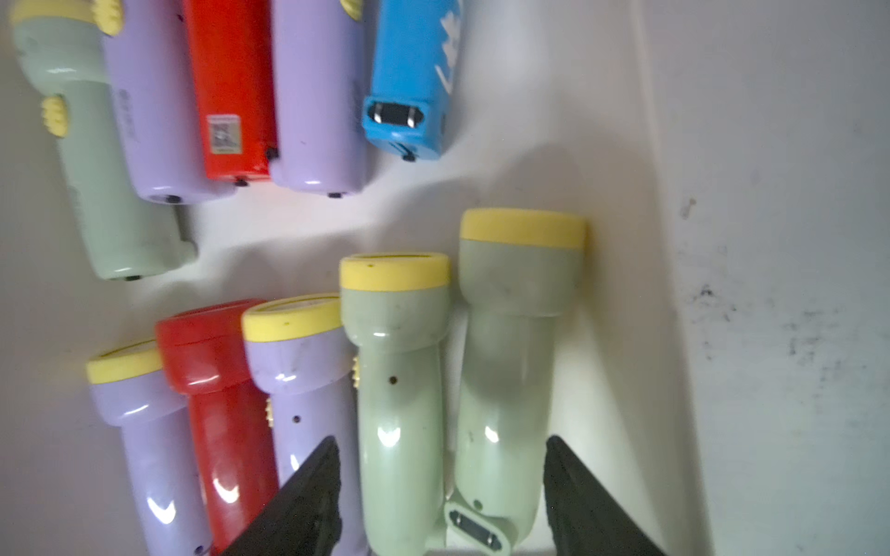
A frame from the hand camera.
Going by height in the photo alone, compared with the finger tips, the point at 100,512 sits lower.
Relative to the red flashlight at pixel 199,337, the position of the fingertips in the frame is lower.
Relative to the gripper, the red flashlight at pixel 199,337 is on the left.
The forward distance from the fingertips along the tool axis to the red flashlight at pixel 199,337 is 5 cm.
